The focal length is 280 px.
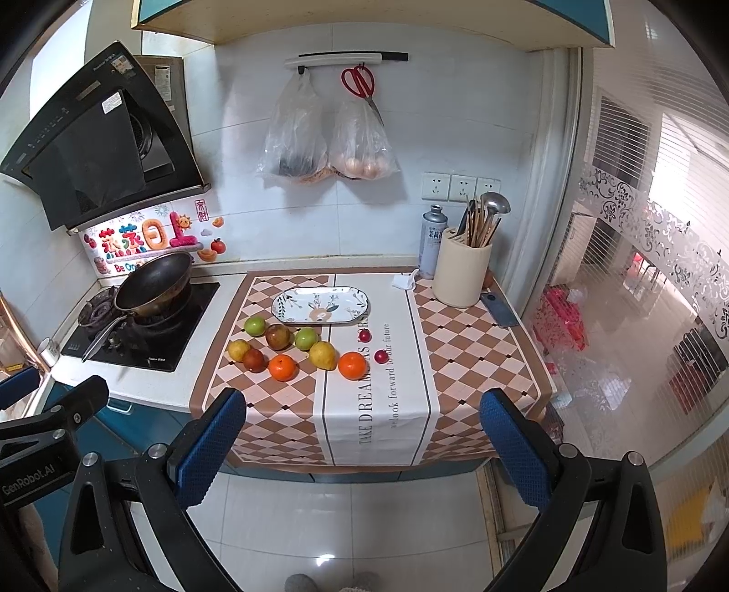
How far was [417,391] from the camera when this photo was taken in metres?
0.61

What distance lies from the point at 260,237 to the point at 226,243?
13.8 centimetres

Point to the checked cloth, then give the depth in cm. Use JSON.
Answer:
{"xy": [460, 355], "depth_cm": 68.6}

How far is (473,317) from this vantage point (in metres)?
0.80

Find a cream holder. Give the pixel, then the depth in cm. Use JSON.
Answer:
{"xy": [461, 273], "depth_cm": 75.5}

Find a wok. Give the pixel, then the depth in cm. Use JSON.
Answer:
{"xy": [155, 283], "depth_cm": 81.1}

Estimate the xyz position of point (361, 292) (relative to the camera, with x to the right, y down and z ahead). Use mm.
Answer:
(-4, -52, 845)

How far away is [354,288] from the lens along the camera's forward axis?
857 mm

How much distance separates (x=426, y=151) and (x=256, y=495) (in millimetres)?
1532

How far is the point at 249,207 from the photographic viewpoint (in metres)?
0.84

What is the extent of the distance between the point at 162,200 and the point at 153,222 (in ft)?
0.69

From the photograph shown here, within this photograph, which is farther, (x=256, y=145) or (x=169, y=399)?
(x=256, y=145)

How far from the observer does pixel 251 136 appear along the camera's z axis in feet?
2.24

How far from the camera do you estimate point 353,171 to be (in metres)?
0.69

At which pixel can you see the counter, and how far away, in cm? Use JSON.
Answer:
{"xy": [228, 296], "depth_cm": 88.4}

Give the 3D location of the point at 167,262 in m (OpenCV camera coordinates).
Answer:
(-0.699, -0.167, 0.826)

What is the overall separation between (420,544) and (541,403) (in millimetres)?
831

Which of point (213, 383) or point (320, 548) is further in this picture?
point (320, 548)

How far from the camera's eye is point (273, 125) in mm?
587

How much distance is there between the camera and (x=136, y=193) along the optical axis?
25.68 inches

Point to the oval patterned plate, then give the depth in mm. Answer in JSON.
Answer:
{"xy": [320, 305], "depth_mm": 829}

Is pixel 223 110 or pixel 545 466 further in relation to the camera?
pixel 223 110
